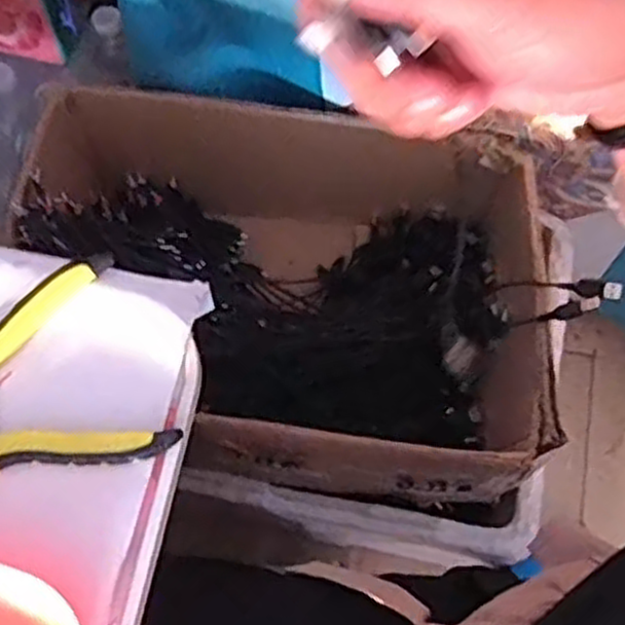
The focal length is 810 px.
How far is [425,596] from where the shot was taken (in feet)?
1.551

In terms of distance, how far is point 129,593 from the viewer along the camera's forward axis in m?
0.397

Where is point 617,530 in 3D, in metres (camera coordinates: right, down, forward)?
(0.345, 0.250, 0.910)

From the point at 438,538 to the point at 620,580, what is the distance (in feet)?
1.482

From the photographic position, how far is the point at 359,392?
2.333 ft

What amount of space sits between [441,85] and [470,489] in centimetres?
44.8

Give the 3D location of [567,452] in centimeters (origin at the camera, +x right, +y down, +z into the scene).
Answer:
(29.9, 16.6, 94.4)

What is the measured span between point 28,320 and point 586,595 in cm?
31.3

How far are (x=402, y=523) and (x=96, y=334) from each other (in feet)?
1.222

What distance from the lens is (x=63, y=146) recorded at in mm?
721

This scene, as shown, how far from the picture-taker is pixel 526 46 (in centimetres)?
24.8

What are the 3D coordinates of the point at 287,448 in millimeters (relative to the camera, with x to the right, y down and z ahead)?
(-20, 105, 611)

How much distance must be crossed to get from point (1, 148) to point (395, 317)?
1.487 ft

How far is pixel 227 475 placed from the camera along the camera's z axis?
27.63 inches

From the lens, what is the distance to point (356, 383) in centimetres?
70.8

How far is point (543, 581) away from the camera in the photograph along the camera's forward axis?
385 mm

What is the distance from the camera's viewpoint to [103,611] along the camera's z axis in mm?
390
